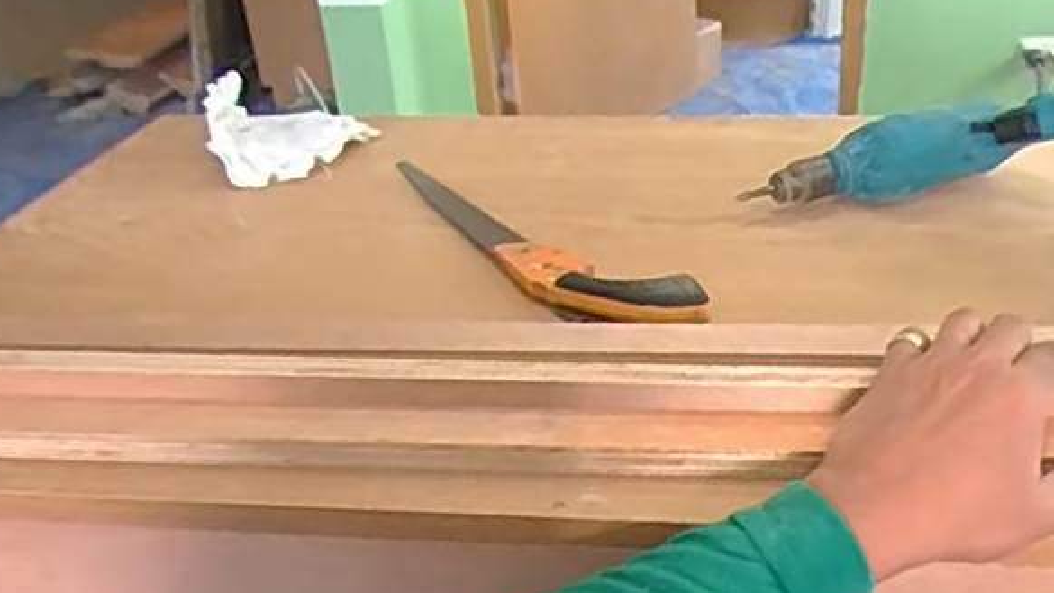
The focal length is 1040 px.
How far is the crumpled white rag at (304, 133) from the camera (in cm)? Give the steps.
Edge pixels: (220, 77), (377, 137)
True size ≈ 15.6 cm
Size in the image = sqrt((377 - 220)^2 + (137 - 77)^2) = 168 px
Depth = focal length * true size / size in the image = 1040 * 15.6 / 168 = 96.6 cm
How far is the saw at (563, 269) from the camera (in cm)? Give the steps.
Edge pixels: (401, 173), (709, 298)
True size ≈ 24.5 cm
Size in the image = sqrt((709 - 401)^2 + (298 - 173)^2) = 332 px
Depth = focal length * true size / size in the image = 1040 * 24.5 / 332 = 76.7 cm
